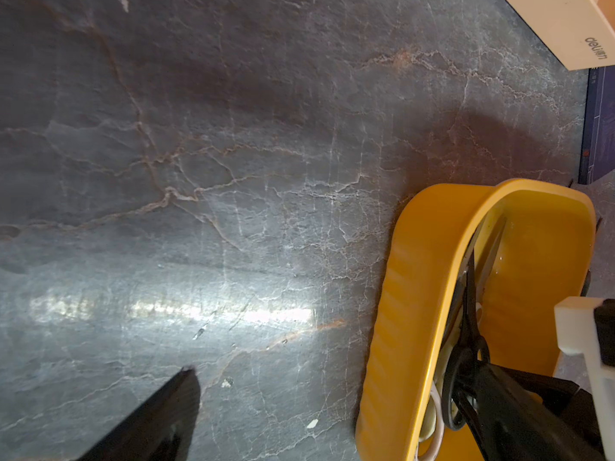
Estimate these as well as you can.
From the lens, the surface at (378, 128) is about 7.0 inches away.
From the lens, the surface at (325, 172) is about 6.8 inches away.
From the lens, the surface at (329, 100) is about 6.3 inches away.
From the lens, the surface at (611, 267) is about 15.6 inches away.
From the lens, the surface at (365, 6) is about 6.1 inches away.
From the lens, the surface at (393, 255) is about 7.6 inches away.
